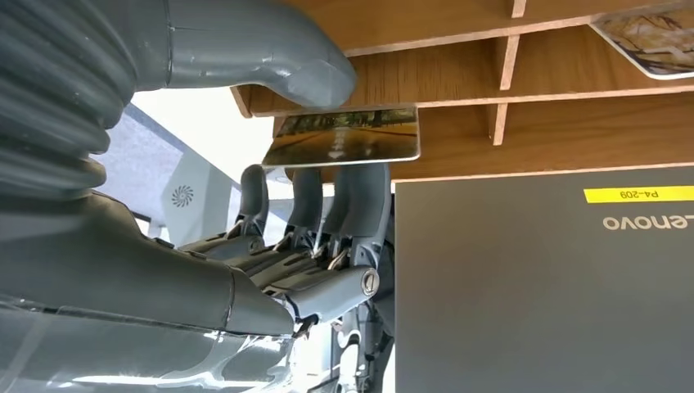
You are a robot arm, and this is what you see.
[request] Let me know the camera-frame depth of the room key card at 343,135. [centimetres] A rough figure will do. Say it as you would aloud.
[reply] thirteen centimetres
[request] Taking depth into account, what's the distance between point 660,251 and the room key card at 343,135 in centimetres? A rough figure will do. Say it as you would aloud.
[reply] twenty-five centimetres
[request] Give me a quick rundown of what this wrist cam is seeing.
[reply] A grey robot hand is at the left, with a picture card between its thumb and fingers. Brown shelving with dividers runs across the top, with another picture card at the top right. A dark grey Lenovo panel with a yellow label fills the lower right, and its text appears upside down.
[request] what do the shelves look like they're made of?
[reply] They look like they're made of wood.
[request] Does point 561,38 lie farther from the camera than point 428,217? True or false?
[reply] false
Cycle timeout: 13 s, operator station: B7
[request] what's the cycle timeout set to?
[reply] 13 s
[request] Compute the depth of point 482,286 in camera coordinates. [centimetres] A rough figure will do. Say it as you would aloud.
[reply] twenty-five centimetres
